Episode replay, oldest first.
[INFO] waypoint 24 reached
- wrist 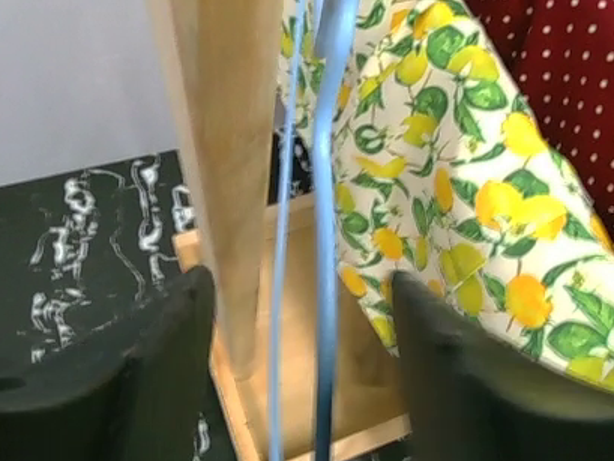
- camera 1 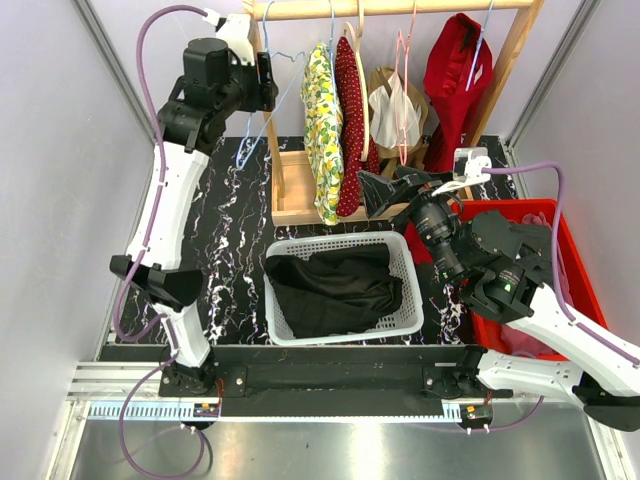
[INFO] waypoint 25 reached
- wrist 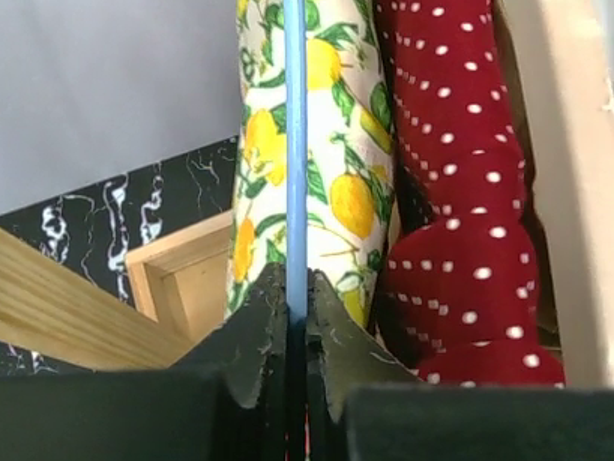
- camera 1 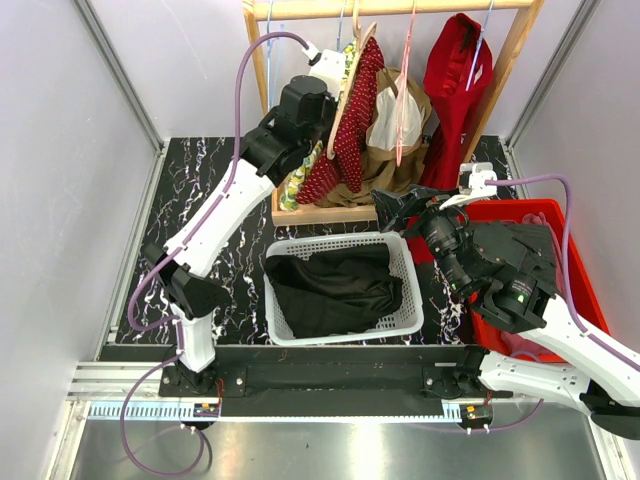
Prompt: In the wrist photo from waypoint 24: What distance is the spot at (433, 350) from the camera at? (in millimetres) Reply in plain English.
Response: The spot at (433, 350) appears at a camera distance of 98 mm.

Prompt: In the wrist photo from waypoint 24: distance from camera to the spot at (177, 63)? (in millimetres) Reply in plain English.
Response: The camera's distance to the spot at (177, 63) comes out to 95 mm.

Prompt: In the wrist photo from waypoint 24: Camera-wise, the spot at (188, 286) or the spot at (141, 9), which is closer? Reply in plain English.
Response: Looking at the spot at (188, 286) and the spot at (141, 9), the camera sits closer to the spot at (188, 286).

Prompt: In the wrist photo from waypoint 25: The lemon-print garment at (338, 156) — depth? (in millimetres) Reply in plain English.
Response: The range from the camera to the lemon-print garment at (338, 156) is 203 mm.

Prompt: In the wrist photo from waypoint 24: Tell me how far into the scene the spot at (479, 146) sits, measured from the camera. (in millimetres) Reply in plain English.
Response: The camera depth at the spot at (479, 146) is 266 mm.

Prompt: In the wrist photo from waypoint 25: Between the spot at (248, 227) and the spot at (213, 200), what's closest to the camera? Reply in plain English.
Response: Depth-wise, of the spot at (248, 227) and the spot at (213, 200), the nearer is the spot at (248, 227).

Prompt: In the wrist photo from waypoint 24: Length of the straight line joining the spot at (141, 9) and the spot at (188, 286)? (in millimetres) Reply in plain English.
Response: The direct distance between the spot at (141, 9) and the spot at (188, 286) works out to 378 mm.

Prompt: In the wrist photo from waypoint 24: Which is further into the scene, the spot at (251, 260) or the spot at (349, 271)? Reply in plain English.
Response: For the spot at (251, 260) versus the spot at (349, 271), the deeper object is the spot at (349, 271).

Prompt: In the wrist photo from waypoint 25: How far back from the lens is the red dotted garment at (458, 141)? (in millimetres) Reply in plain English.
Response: The camera's distance to the red dotted garment at (458, 141) comes out to 181 mm.

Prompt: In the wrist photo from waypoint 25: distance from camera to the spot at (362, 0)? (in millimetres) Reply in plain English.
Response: Looking through the camera, the spot at (362, 0) is about 229 mm away.

